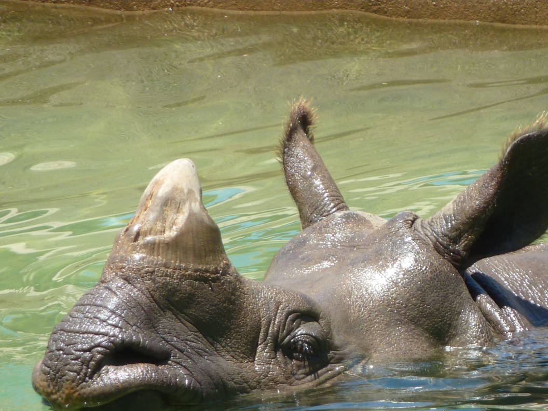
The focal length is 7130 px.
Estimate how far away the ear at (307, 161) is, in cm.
1010.0
